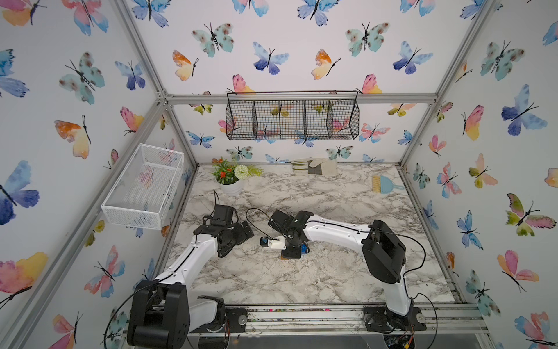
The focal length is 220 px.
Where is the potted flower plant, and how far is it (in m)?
(229, 176), 0.980 m
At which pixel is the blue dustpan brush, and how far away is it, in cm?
(382, 184), 113.8 cm
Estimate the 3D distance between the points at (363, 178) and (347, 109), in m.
0.386
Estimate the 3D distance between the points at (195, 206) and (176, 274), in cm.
64.1
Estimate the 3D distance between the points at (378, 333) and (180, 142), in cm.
116.4
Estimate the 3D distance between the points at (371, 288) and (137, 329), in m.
0.738
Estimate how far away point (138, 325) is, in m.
0.414
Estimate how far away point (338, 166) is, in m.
1.231
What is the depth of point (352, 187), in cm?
113.4
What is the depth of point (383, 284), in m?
0.576
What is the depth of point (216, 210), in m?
0.698
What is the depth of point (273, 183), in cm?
114.9
